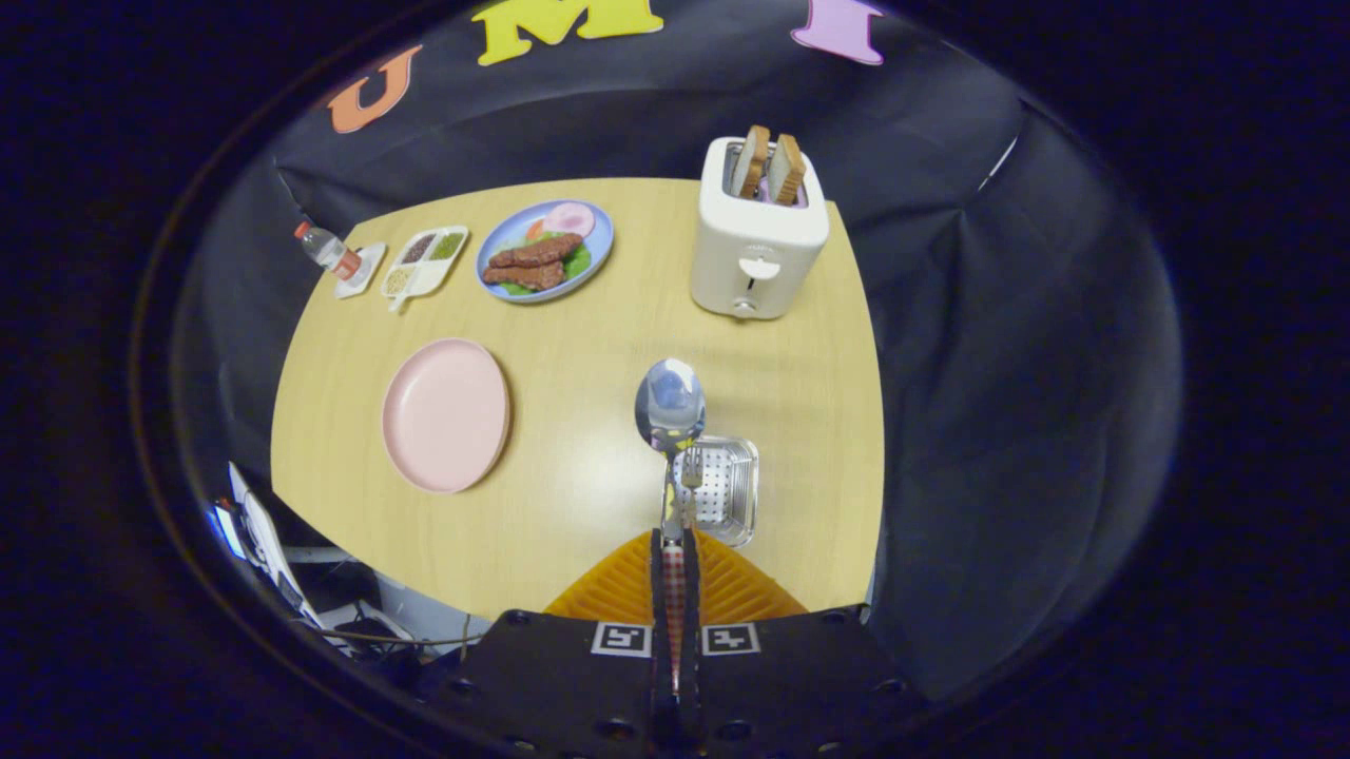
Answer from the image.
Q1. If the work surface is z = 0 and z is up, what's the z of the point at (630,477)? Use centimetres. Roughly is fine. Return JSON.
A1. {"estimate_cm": 0}

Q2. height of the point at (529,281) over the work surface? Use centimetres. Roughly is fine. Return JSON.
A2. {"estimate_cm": 4}

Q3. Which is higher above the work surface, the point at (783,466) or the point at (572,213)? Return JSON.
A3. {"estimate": "point at (572,213)"}

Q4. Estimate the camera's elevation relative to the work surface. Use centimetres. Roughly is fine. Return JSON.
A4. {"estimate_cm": 36}

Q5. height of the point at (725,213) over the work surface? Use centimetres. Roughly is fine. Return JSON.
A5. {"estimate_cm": 17}

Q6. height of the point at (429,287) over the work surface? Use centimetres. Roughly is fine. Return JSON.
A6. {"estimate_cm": 2}

